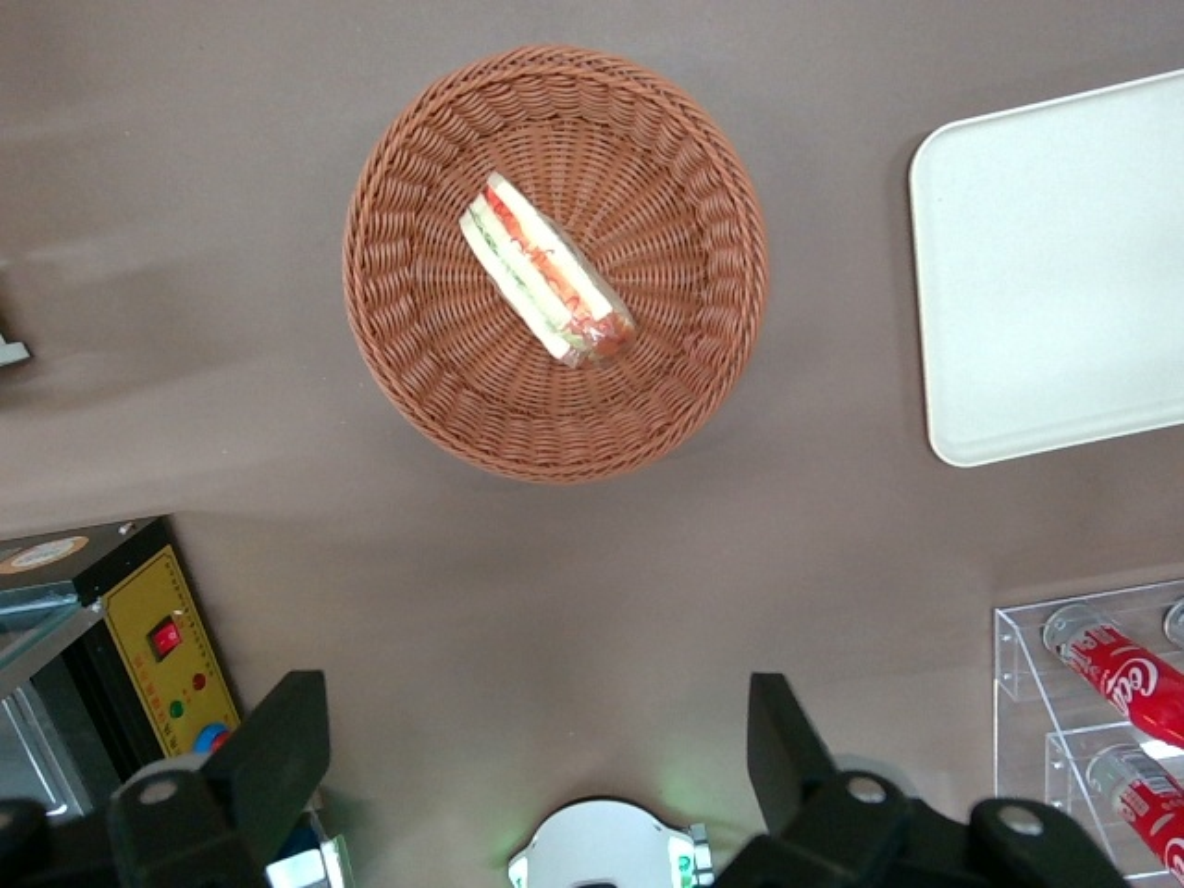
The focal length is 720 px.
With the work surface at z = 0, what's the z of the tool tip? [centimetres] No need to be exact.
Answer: I'd estimate 42 centimetres.
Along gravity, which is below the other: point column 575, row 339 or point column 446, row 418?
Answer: Point column 446, row 418 is lower.
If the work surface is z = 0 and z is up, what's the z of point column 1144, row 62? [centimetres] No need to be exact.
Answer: It's 0 centimetres up.
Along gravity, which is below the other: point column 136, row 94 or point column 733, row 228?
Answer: It's point column 136, row 94.
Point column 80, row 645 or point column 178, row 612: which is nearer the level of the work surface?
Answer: Point column 178, row 612 is lower.
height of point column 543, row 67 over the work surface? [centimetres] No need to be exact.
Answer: Its height is 6 centimetres.
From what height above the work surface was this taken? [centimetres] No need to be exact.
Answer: The camera is at 56 centimetres.
